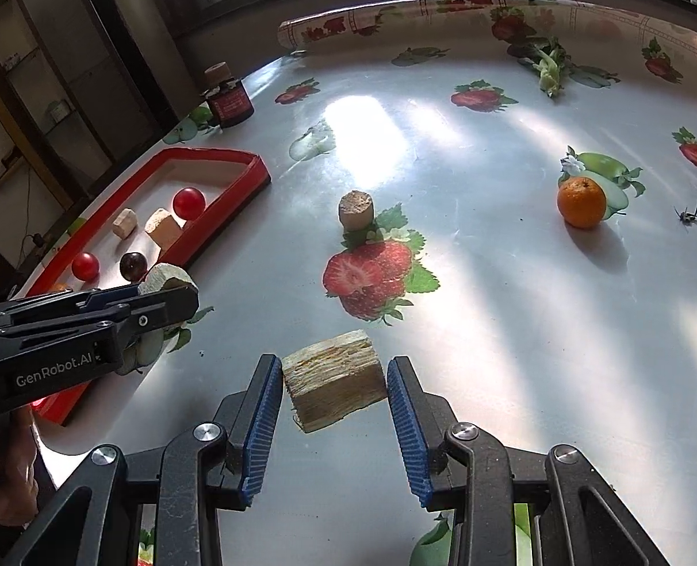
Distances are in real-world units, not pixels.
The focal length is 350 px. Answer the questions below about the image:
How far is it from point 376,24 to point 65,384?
60.6cm

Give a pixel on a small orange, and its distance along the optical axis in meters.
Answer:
(581, 202), 0.188 meters

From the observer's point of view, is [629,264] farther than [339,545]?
Yes

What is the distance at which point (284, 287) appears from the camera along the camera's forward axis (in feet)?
0.780

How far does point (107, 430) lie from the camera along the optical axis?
0.644ft

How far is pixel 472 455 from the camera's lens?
70 mm

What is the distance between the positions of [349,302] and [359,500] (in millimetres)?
116

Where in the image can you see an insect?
(686, 216)

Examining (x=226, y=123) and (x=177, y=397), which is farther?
(x=226, y=123)

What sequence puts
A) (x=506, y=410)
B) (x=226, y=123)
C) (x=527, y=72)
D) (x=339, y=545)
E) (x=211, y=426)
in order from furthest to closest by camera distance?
(x=226, y=123)
(x=527, y=72)
(x=506, y=410)
(x=339, y=545)
(x=211, y=426)

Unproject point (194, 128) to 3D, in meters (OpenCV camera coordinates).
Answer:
(-0.236, -0.238, 0.472)

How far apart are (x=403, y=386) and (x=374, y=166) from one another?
238mm

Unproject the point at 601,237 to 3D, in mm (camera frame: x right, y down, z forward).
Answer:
(172, -29, 194)

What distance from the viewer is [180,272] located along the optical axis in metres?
0.191

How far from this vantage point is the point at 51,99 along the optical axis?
1.254 metres

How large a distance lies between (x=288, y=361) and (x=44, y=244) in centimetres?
215.0

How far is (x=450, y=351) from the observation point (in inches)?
7.12

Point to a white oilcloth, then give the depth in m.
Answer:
(496,281), 0.199 m

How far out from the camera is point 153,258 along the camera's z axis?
298 millimetres

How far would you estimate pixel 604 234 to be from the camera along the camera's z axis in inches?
7.68
